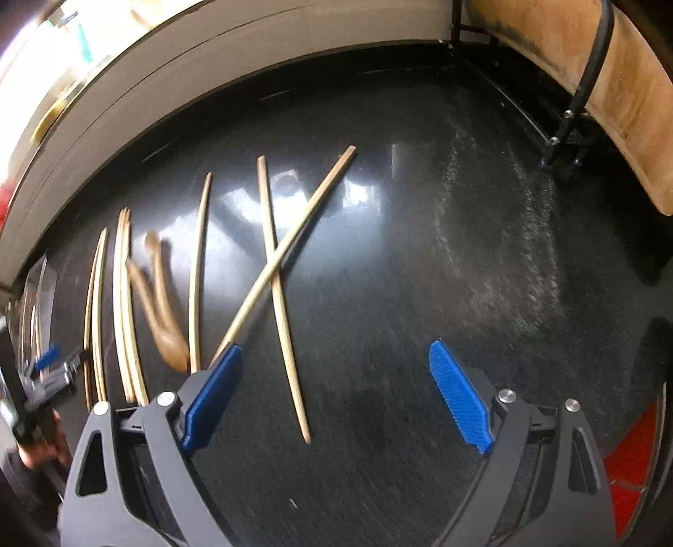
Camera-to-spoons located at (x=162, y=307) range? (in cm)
18.8 centimeters
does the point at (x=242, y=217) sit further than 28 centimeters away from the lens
no
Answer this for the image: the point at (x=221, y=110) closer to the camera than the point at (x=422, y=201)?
no
